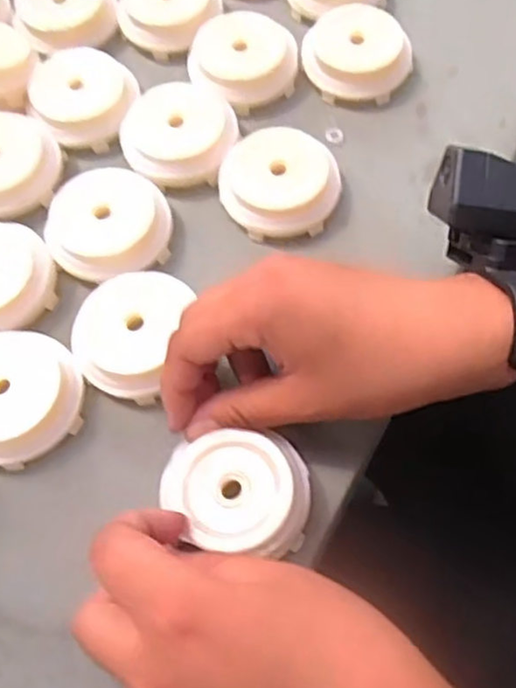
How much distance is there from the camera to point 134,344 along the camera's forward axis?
0.30 metres

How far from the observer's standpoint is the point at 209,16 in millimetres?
391

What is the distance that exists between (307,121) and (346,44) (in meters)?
0.04

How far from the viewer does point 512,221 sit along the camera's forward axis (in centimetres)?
26.1

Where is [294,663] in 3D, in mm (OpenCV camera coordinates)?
(11, 92, 195)

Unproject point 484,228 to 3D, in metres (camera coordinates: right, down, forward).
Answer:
(0.088, -0.045, 0.262)

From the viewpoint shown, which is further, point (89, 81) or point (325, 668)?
point (89, 81)

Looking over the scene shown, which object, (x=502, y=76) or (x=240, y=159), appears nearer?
(x=240, y=159)

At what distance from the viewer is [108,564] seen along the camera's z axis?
218 millimetres

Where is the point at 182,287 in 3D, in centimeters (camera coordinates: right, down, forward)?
(-3.3, -2.5, 31.6)

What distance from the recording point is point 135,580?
21.1cm

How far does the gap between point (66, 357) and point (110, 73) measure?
162mm

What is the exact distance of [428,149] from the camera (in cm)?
35.6

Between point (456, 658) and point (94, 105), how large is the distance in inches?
13.26

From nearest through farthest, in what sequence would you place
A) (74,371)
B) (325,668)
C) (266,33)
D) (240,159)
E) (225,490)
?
(325,668) < (225,490) < (74,371) < (240,159) < (266,33)

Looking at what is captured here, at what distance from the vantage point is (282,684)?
194 millimetres

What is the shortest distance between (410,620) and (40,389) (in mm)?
213

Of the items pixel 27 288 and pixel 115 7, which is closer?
pixel 27 288

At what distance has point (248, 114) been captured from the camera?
0.38m

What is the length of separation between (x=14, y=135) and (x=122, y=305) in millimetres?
119

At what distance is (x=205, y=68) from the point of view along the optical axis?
37.1 centimetres

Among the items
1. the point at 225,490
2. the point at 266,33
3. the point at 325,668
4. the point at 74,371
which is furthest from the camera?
the point at 266,33

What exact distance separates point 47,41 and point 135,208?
0.448 ft
